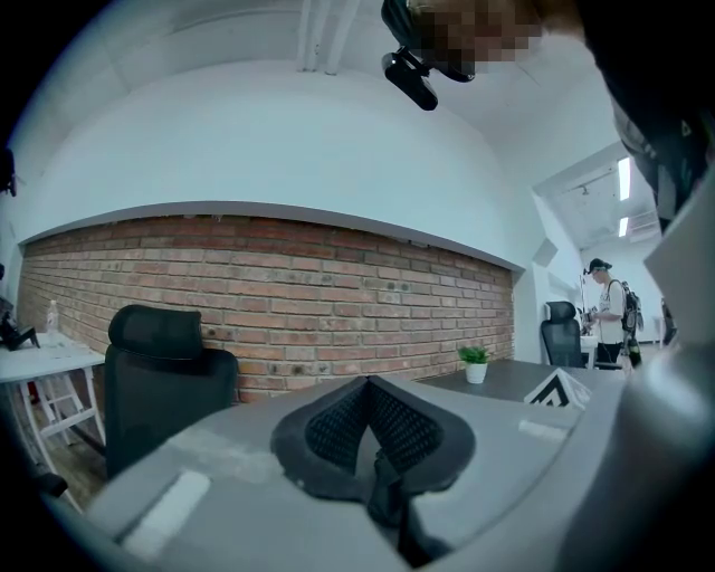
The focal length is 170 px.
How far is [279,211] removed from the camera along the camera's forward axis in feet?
1.778

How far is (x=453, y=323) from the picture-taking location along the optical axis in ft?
2.650

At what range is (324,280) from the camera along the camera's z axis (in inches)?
25.47

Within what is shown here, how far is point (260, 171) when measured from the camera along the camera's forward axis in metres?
0.489

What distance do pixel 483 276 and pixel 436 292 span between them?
442mm

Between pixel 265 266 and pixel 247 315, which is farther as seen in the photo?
pixel 265 266

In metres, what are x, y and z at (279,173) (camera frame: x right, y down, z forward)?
(-0.293, -0.418, 0.510)

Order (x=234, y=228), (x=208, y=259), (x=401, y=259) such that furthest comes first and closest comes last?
(x=401, y=259) > (x=234, y=228) > (x=208, y=259)

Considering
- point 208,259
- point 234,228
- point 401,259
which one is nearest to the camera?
point 208,259

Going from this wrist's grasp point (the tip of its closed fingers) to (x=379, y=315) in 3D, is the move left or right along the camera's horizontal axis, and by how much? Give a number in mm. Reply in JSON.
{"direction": "right", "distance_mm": 71}

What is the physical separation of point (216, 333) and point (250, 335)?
0.137 m

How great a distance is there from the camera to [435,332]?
0.766 m

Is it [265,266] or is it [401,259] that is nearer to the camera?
[265,266]

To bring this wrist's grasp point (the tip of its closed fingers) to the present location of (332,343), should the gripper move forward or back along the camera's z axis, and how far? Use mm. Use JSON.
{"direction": "forward", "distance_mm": 510}

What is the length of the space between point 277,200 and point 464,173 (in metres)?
1.097

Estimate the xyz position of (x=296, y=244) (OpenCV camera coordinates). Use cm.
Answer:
(-25.3, -17.6, 63.3)

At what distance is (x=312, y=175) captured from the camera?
21.46 inches

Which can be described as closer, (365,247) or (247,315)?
(247,315)

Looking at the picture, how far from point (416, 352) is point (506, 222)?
3.675 ft

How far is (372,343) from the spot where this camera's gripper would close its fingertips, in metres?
0.584

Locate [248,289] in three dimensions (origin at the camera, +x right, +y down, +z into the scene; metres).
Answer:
(-0.412, 0.006, 0.556)

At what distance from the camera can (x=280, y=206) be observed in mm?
510

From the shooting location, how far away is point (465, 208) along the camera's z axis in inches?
30.76

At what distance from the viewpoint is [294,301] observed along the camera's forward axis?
0.602 meters

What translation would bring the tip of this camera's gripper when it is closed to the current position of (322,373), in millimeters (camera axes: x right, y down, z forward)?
(-152, 271, 481)

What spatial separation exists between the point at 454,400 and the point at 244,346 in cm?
66.8

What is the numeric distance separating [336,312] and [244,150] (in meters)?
0.758
